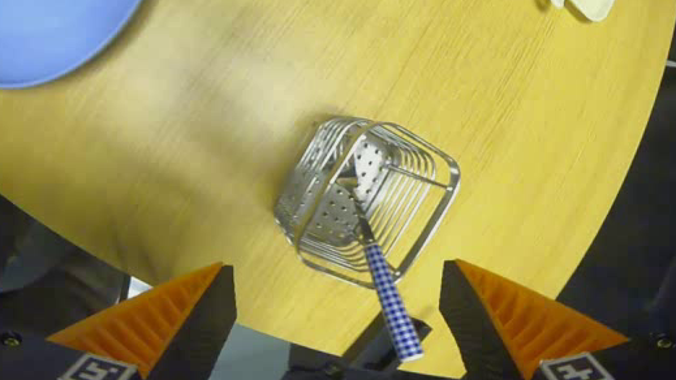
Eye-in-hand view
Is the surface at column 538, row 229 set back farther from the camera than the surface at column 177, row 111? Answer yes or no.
Yes
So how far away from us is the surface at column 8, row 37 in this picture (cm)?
The surface at column 8, row 37 sits about 22.4 cm away.
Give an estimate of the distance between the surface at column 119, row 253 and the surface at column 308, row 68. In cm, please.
Best guess: 21.7 cm.
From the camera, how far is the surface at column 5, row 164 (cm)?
Approximately 25.2 cm.
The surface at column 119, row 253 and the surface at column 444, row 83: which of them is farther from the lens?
The surface at column 444, row 83 is more distant.
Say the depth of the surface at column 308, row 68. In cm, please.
It's 30.6 cm away.
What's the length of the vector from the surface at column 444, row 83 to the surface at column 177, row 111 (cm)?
It comes to 21.7 cm.
